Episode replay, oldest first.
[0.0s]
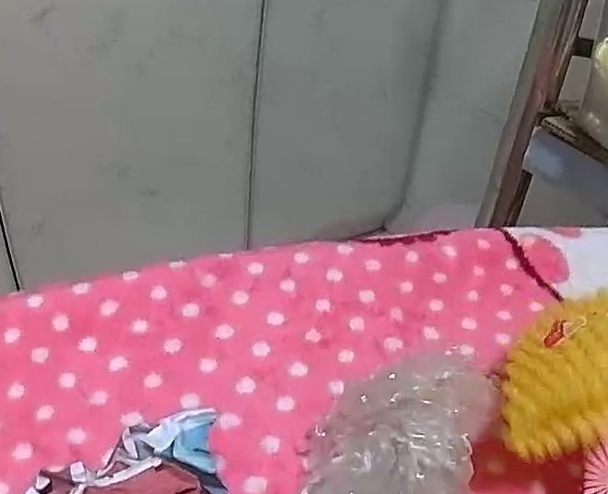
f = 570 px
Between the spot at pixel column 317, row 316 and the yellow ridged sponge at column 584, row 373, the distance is 4.6 inches.
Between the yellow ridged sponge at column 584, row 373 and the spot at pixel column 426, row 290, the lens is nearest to the yellow ridged sponge at column 584, row 373.
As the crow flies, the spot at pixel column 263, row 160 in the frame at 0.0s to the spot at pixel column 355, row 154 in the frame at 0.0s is 7.9 inches.
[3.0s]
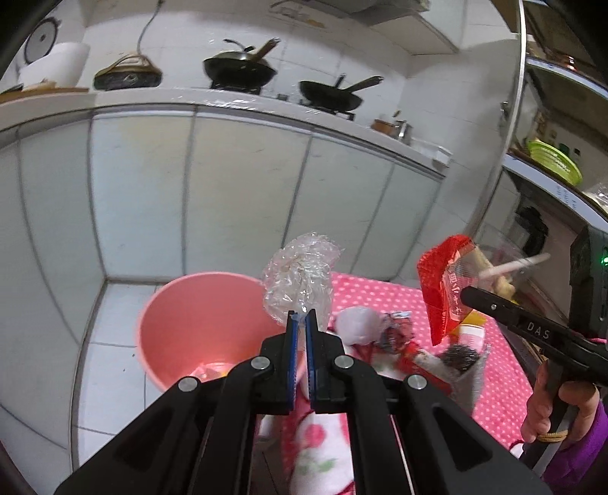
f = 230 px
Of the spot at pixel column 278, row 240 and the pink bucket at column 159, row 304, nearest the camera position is the pink bucket at column 159, row 304.
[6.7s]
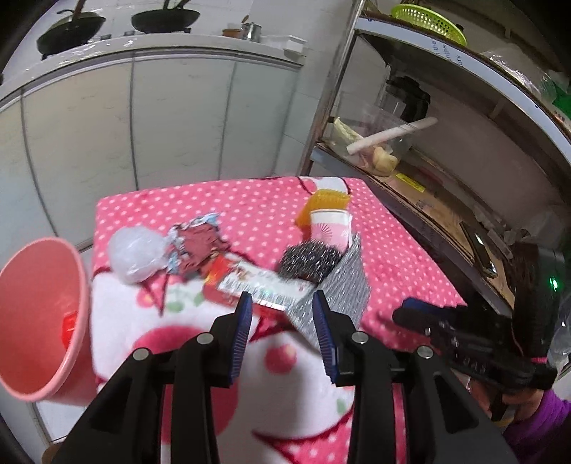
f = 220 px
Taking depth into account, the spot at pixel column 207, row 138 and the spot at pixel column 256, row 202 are 25.7 inches apart.
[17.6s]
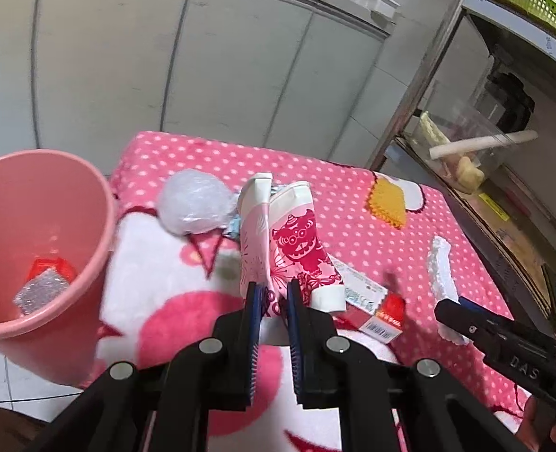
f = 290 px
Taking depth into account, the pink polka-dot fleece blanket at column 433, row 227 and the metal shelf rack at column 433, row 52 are 14.5 inches apart.
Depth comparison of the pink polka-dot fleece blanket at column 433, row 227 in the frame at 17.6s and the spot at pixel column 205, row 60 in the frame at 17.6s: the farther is the spot at pixel column 205, row 60 in the frame at 17.6s.
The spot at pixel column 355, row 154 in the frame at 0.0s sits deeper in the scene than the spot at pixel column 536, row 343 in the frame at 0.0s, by 34.5 inches.
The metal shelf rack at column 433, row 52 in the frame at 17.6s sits 18.1 inches from the camera.
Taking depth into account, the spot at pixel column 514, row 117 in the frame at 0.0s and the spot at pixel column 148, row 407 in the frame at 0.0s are 16.1 inches apart.
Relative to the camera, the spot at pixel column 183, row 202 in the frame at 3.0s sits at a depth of 28.0 inches.
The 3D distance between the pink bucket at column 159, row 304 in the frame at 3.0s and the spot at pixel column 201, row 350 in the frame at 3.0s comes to 6.3 inches.
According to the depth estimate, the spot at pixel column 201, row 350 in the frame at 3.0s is 15.6 inches from the camera.
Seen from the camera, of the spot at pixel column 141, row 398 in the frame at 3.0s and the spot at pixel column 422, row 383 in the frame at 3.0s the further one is the spot at pixel column 141, row 398 in the frame at 3.0s.
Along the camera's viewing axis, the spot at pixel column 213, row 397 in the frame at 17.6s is 2.5 inches out.
